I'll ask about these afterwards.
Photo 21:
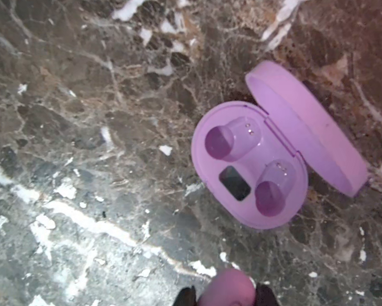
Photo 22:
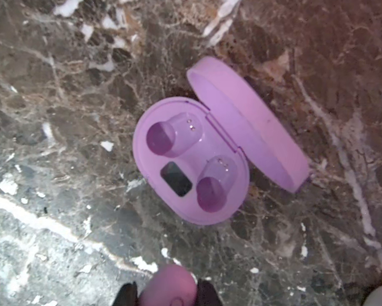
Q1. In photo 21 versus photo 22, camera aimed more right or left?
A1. Left.

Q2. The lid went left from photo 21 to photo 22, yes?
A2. Yes.

